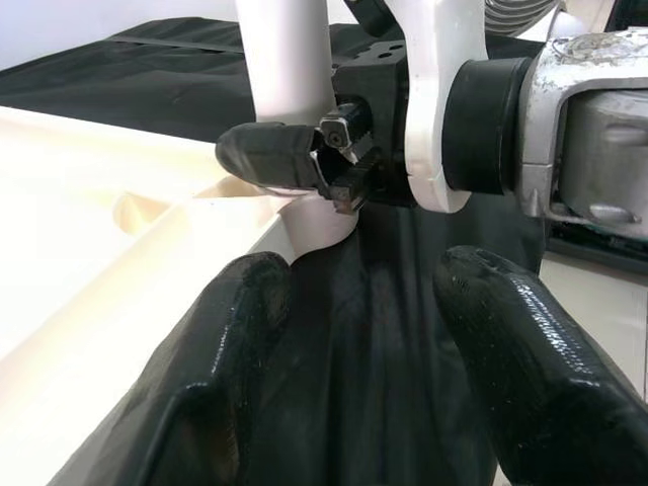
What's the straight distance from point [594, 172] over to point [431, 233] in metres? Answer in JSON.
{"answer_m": 0.140}
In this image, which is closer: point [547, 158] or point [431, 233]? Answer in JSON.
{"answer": "point [547, 158]"}
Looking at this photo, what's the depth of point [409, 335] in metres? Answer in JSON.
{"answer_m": 0.193}
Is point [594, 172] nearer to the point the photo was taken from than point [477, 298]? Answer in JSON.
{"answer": false}
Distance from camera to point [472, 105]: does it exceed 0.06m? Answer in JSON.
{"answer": true}
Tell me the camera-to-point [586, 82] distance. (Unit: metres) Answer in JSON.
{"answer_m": 0.096}
